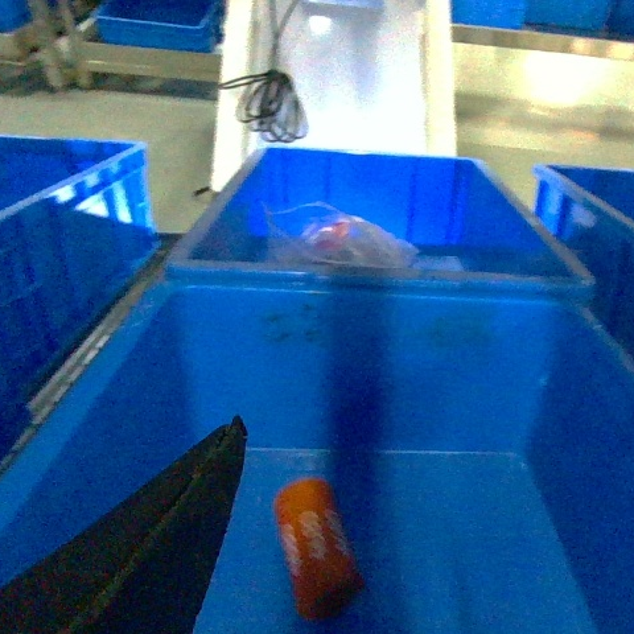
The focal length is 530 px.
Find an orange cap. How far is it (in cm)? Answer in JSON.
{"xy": [316, 547], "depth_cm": 33.3}
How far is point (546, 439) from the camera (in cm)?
43.7
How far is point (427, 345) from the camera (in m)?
0.422
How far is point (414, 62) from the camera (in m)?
1.000
